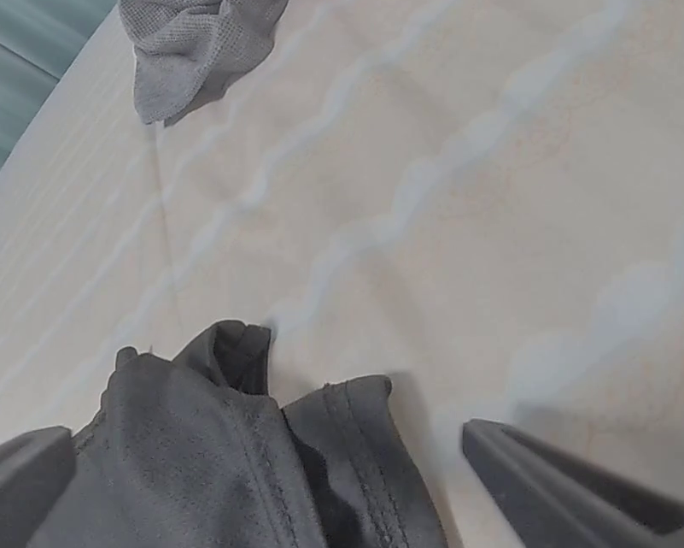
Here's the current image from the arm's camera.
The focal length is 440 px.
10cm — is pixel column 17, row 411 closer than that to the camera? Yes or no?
no

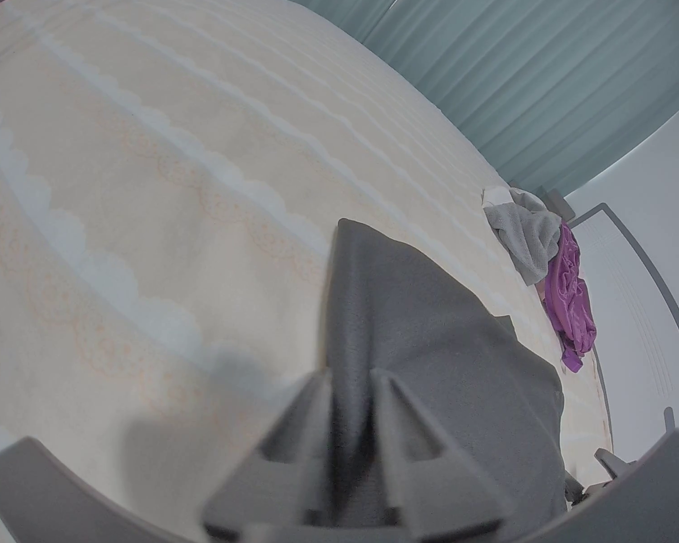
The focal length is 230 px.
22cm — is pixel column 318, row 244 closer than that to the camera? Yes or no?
yes

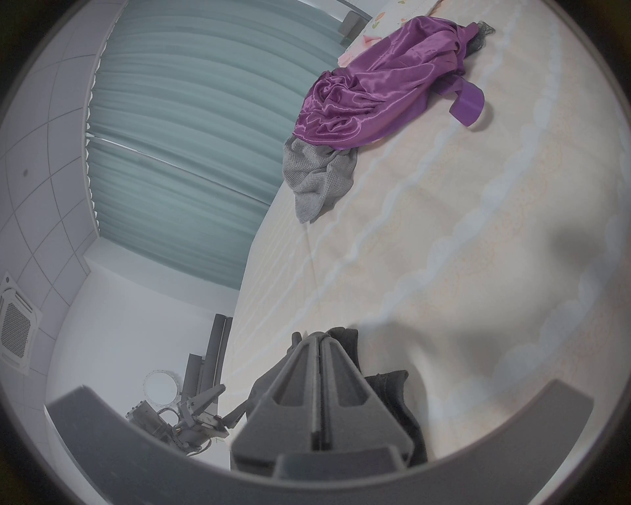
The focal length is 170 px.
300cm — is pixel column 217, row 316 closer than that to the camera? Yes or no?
yes

